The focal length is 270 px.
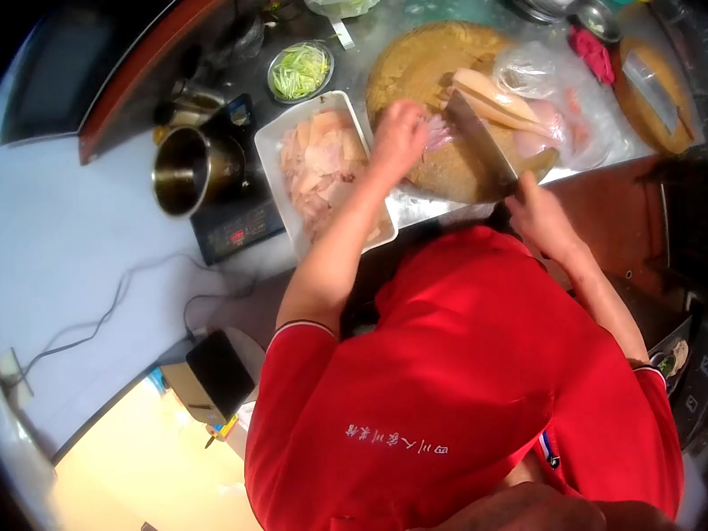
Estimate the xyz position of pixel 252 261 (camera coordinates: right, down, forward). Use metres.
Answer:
(-0.278, -0.011, 0.714)

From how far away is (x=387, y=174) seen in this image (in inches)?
15.56

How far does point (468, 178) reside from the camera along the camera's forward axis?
0.44 m

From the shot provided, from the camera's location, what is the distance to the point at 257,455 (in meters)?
0.19

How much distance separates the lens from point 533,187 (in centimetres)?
31.3

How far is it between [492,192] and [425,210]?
16.5cm

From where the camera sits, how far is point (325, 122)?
1.747ft

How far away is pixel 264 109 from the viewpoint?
0.58 meters

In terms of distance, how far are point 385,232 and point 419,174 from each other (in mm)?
154

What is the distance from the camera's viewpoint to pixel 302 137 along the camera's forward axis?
1.785ft

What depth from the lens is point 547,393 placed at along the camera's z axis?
0.15 metres

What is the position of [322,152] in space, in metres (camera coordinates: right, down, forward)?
(-0.069, -0.234, 0.533)

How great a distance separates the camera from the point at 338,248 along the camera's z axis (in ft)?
1.29

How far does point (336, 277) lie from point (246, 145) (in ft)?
1.38

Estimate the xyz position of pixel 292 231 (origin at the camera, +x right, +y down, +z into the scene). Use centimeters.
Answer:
(-13.3, -7.4, 57.3)
